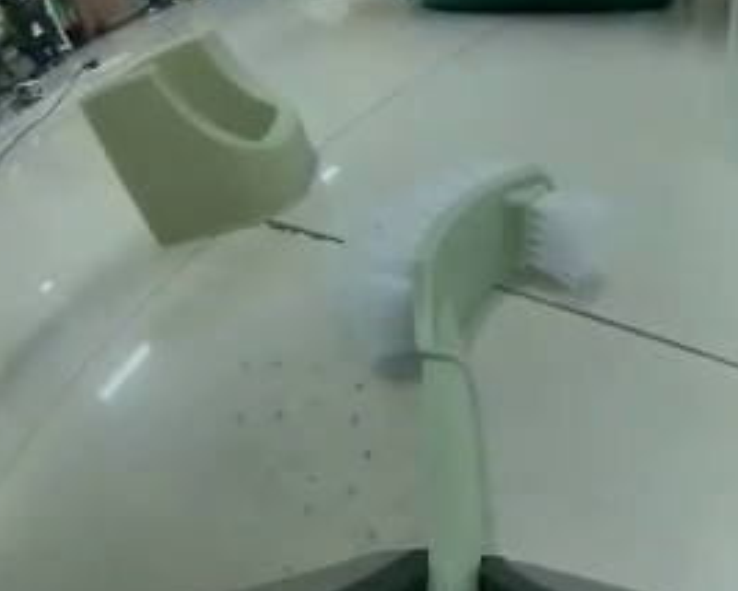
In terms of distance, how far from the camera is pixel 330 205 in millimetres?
306

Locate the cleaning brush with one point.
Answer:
(460, 252)

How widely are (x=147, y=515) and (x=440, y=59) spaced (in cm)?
53.9

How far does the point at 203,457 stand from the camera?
0.19 m

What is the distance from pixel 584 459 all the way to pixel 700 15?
2.639 feet

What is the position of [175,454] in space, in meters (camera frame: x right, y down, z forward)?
(-0.097, 0.075, 0.194)

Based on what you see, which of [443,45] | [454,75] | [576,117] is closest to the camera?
[576,117]

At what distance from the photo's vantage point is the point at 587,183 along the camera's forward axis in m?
0.25

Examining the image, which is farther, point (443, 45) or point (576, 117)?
point (443, 45)

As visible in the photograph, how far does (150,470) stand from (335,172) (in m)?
0.25

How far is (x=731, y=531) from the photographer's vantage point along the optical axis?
0.10 m

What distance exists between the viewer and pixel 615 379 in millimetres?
154

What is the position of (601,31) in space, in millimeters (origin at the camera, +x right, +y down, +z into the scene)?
(303, -376, 478)

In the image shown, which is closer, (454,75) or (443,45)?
(454,75)

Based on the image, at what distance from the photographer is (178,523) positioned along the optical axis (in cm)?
16.8

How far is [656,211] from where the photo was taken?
0.712ft

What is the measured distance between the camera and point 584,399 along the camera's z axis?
153mm

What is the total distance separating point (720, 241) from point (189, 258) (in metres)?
0.35
